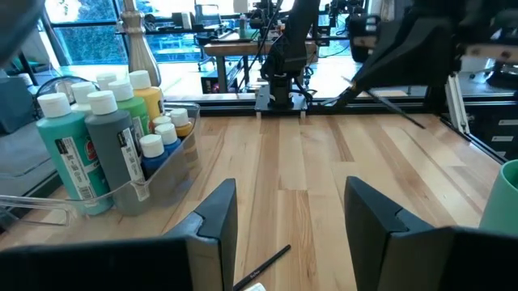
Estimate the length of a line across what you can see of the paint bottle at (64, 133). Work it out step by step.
Actual size ≈ 13.7 cm
Edges: (51, 94), (87, 199)
Size in the image = √((87 − 51)² + (199 − 94)²) = 111 px
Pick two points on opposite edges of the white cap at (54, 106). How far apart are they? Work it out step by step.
Actual size ≈ 2.7 cm
Edges: (51, 93), (57, 116)
Size in the image = √((57 − 51)² + (116 − 93)²) = 24 px
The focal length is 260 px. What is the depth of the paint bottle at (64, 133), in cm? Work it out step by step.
Distance from the camera = focal length × actual size ÷ size in the image = 260 × 13.7 ÷ 111 = 32.1 cm
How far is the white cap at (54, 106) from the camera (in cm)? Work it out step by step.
Distance from the camera = focal length × actual size ÷ size in the image = 260 × 2.7 ÷ 24 = 29.2 cm
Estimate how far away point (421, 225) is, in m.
0.066
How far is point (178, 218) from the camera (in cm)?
35.0
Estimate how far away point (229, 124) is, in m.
0.621
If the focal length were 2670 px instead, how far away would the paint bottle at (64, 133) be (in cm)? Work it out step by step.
Distance from the camera = focal length × actual size ÷ size in the image = 2670 × 13.7 ÷ 111 = 329.5 cm
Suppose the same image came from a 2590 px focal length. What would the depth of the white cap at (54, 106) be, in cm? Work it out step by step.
Distance from the camera = focal length × actual size ÷ size in the image = 2590 × 2.7 ÷ 24 = 291.4 cm
